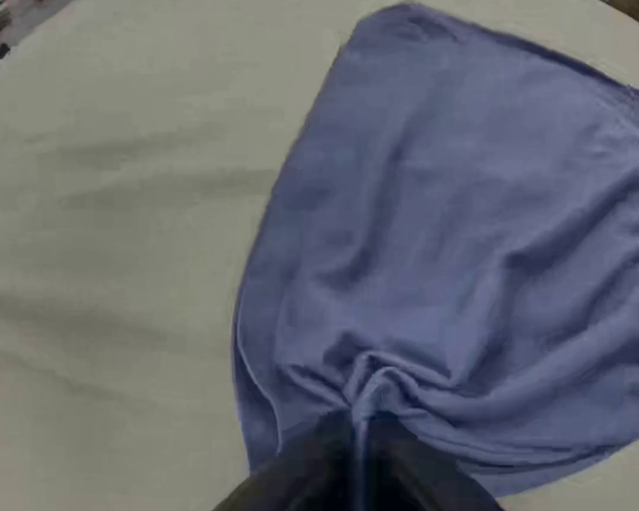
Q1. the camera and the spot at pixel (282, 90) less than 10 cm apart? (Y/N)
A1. N.

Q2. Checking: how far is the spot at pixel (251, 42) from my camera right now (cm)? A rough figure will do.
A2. About 32 cm.

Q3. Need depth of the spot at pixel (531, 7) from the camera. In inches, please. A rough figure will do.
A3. About 18 in.

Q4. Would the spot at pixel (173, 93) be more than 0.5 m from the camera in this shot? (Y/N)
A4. N.

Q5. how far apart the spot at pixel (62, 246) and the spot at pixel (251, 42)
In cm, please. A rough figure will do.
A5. About 27 cm.

